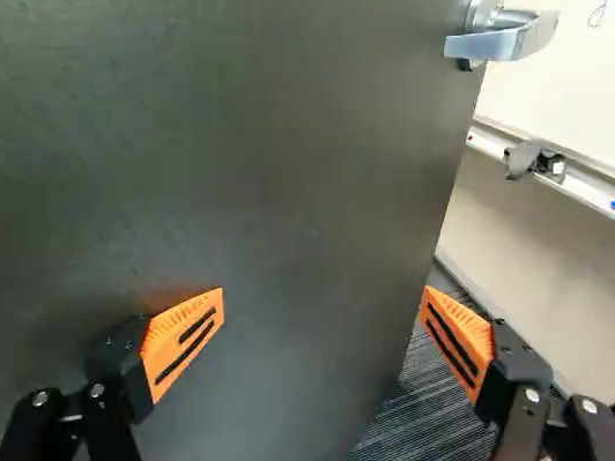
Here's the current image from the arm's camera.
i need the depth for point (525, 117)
Its depth is about 27.4 inches.

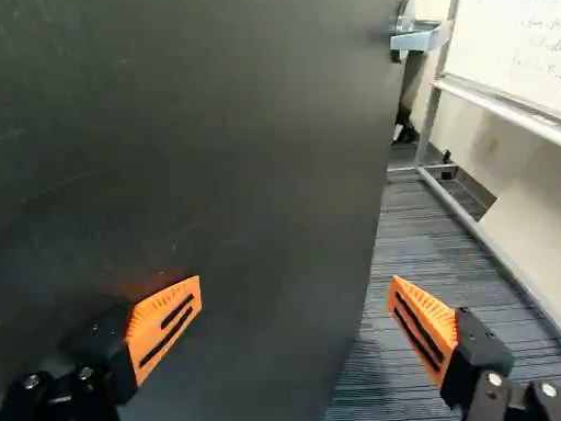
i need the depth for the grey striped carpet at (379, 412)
Its depth is about 31.0 inches.

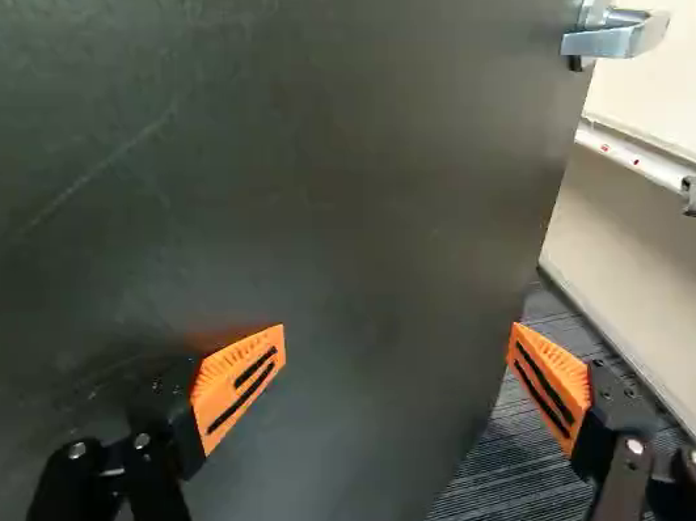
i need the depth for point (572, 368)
Its depth is about 5.0 inches.

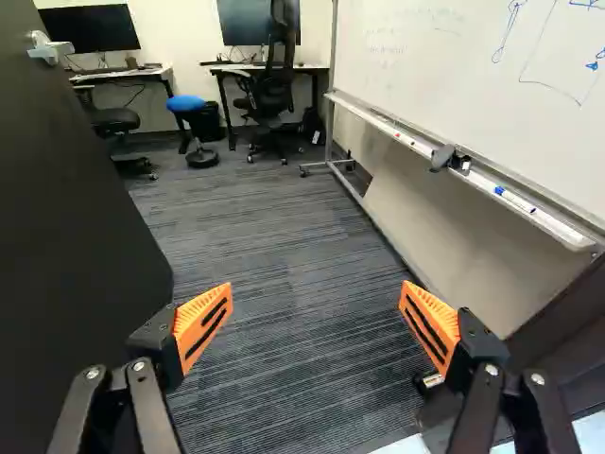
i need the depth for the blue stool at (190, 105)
Its depth is about 74.3 inches.

